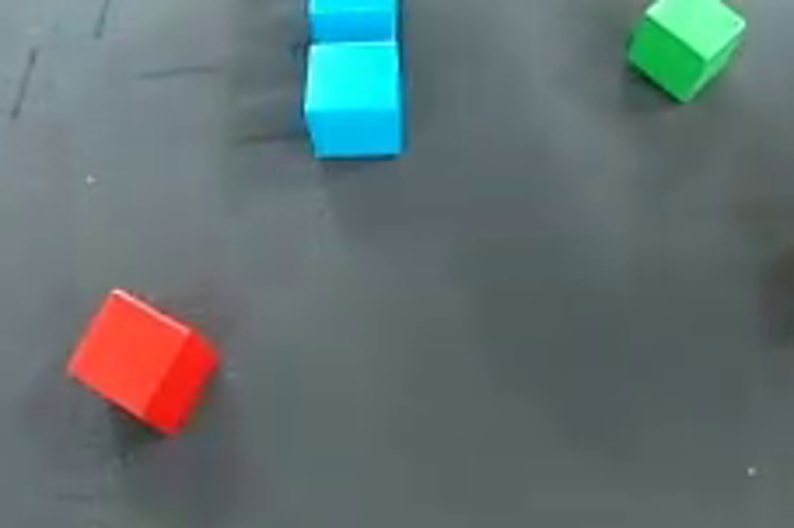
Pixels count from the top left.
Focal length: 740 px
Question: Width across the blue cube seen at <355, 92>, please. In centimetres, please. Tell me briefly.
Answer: About 3.1 cm.

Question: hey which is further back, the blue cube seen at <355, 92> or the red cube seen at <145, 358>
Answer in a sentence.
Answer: The blue cube is the more distant one.

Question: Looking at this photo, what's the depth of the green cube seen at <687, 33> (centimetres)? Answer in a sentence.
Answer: The green cube seen at <687, 33> sits about 24.6 cm away.

